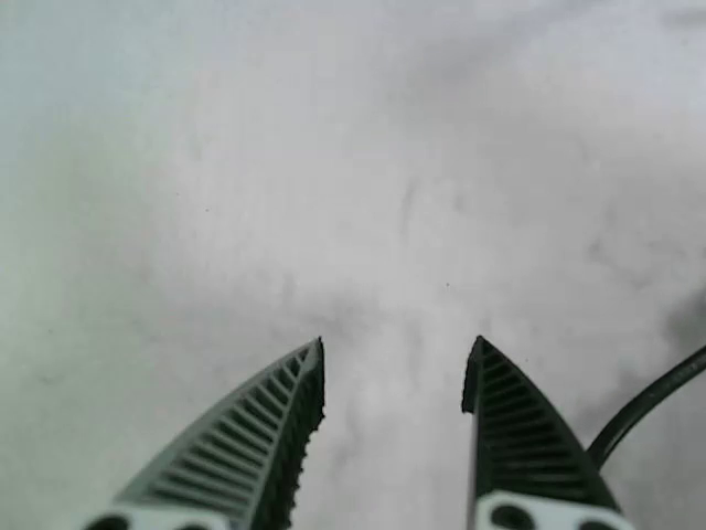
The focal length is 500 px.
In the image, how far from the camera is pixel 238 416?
0.098 metres

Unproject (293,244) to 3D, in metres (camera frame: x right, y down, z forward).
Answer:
(-0.016, -0.005, 0.168)

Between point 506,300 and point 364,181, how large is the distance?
60mm

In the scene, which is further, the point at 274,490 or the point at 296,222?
the point at 296,222

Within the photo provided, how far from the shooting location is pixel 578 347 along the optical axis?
154mm

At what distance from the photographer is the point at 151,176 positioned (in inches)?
6.98

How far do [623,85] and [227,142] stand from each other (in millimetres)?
133

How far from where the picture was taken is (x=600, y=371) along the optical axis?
0.501ft

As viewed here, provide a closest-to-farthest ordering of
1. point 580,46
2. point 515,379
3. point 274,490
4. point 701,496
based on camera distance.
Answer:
point 274,490, point 515,379, point 701,496, point 580,46

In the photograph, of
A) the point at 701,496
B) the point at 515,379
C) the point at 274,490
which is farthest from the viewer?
the point at 701,496

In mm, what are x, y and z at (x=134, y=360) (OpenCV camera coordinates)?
(-69, 34, 168)

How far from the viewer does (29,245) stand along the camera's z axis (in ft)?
0.588

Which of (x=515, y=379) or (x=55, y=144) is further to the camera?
(x=55, y=144)

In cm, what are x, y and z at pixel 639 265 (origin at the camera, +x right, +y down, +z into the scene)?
(9.2, 0.2, 15.5)

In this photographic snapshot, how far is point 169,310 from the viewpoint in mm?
169

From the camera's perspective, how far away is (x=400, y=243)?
0.164m

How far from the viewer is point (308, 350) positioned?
12.1 cm

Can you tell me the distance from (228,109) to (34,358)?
10.9 centimetres

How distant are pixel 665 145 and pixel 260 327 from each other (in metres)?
0.142

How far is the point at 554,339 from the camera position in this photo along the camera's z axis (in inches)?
6.12

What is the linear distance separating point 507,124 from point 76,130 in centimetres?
15.2

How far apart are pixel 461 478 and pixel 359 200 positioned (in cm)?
9.3

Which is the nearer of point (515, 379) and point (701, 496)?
point (515, 379)
